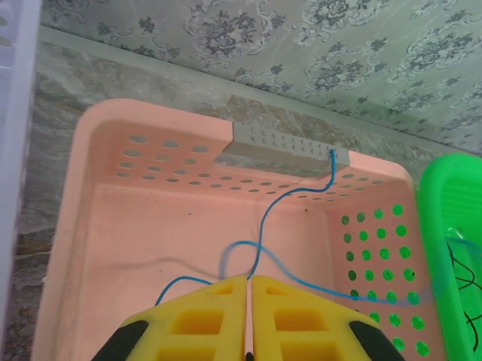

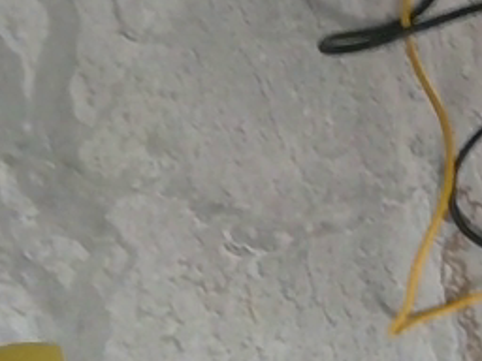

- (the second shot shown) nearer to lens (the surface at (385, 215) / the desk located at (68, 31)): The desk located at (68, 31).
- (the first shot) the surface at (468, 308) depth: 32.7cm.
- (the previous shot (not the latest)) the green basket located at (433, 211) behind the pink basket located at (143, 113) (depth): 6.2cm.
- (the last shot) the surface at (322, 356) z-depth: 21.3cm.
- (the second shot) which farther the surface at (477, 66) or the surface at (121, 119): The surface at (477, 66).
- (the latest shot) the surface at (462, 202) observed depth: 21.8cm.
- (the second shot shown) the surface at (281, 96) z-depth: 18.9cm.
